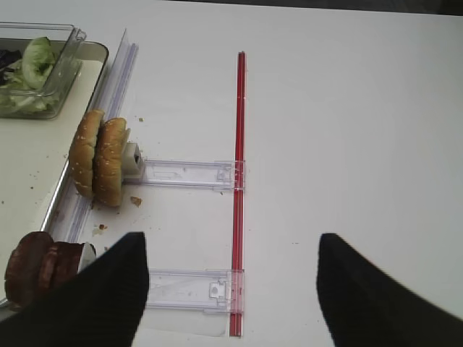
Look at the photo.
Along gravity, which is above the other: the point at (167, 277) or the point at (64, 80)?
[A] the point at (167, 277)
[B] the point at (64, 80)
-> [B]
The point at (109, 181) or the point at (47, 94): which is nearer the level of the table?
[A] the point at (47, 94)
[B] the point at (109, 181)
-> [A]
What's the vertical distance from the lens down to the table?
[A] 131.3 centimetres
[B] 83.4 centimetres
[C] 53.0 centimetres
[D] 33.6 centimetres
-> [D]
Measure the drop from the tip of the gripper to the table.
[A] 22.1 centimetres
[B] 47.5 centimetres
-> [A]
